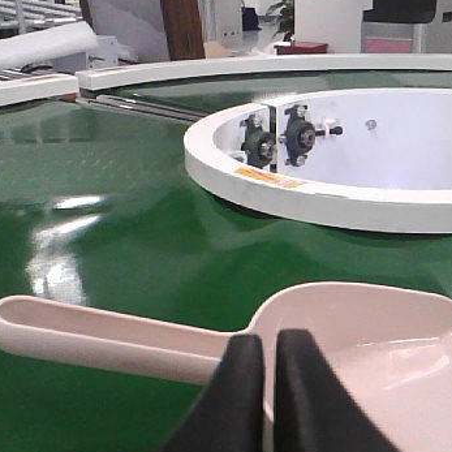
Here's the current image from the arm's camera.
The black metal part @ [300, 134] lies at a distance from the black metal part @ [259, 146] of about 5in.
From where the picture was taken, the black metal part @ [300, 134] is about 43in away.
